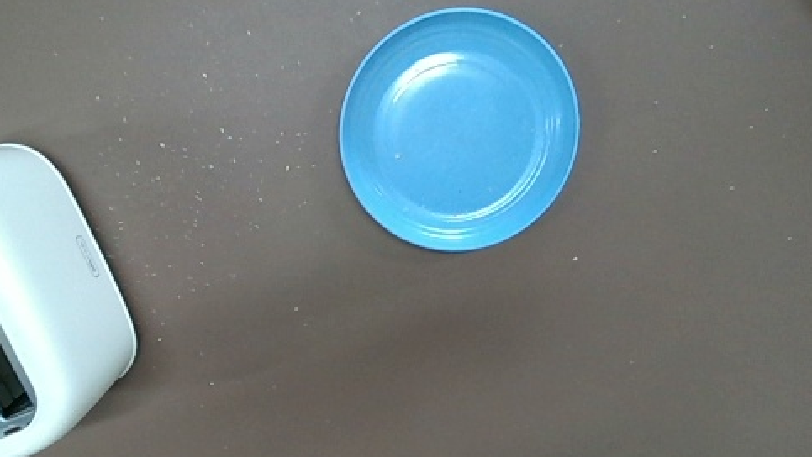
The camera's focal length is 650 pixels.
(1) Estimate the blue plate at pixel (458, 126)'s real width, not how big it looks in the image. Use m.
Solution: 0.199 meters, roughly.
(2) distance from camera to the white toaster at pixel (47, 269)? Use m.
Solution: Roughly 0.475 meters from the viewpoint.
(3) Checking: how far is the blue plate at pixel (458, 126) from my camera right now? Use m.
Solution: Estimated at 0.551 meters.
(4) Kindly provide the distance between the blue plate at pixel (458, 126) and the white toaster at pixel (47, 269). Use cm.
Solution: About 34.7 centimeters apart.
